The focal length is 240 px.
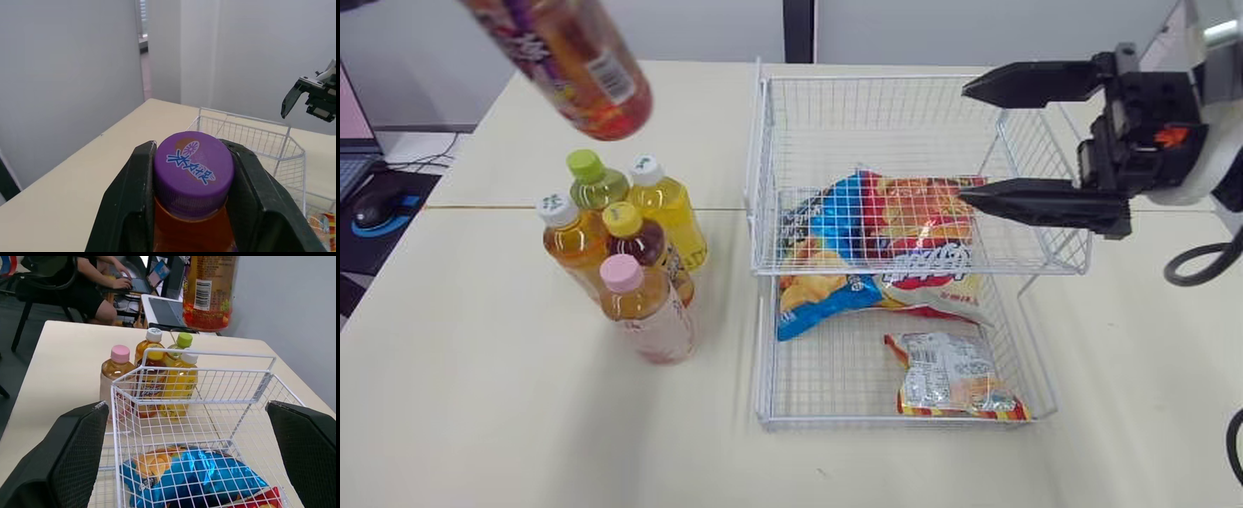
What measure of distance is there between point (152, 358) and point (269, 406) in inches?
13.34

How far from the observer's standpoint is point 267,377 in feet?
1.119

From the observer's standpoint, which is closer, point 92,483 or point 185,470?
point 92,483

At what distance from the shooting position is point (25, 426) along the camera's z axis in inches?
16.41

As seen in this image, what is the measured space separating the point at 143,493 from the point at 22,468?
25.3cm

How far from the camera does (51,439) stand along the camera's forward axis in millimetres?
66

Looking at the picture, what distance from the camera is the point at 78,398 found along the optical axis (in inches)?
19.47

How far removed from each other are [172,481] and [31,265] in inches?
13.03

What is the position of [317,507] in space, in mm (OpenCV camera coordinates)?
(45, 38, 69)

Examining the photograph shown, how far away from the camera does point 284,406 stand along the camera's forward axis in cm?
9.2

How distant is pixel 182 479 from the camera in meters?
0.297

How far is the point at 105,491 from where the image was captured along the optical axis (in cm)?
36.0

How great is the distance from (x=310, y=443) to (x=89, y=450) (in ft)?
0.236

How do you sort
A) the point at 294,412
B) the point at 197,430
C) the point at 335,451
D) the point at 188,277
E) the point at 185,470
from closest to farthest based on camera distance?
the point at 335,451 → the point at 294,412 → the point at 188,277 → the point at 185,470 → the point at 197,430

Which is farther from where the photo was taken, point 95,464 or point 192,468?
point 192,468

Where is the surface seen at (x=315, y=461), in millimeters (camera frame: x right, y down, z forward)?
(45, 24, 70)

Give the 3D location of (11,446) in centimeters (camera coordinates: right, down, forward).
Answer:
(-25.7, 10.7, 38.1)

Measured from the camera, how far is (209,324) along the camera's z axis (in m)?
0.241

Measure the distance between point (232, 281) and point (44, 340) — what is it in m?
0.570

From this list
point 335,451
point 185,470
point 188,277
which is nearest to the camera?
point 335,451

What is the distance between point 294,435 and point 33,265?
1.175ft

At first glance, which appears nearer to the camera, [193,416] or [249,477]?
[249,477]

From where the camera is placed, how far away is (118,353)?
0.391 metres
